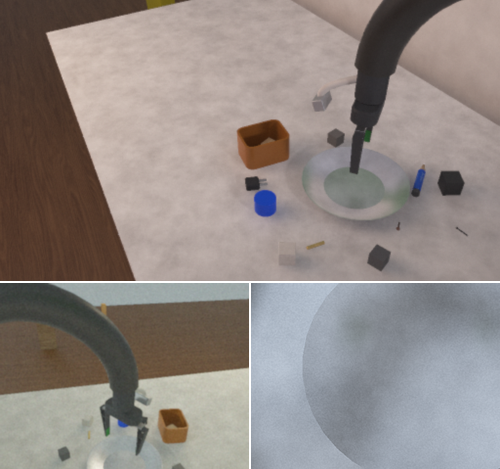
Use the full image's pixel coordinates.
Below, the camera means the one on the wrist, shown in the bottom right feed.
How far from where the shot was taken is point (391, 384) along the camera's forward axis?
0.202m

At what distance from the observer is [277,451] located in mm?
213

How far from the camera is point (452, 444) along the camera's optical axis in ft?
0.693

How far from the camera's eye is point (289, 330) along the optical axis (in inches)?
7.65

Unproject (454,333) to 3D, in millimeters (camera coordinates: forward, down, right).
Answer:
(189, -20, 37)

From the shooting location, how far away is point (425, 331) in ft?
0.624

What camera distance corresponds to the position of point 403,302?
0.612ft

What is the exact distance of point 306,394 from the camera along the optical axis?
0.687ft

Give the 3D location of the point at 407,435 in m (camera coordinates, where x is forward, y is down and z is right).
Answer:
(0.212, 0.031, 0.017)

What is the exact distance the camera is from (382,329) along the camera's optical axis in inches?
7.57

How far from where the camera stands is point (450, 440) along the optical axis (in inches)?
8.28
